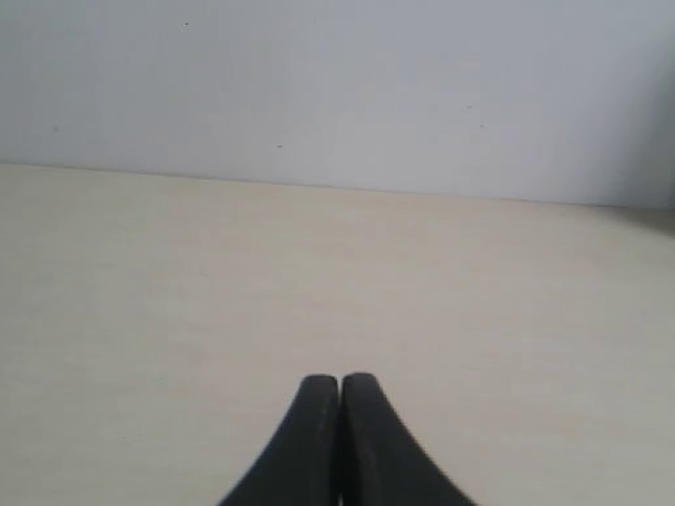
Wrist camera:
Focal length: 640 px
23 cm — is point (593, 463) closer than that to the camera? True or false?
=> False
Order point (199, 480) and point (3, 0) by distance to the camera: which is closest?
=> Point (199, 480)
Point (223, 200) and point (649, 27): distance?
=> 43.6 cm
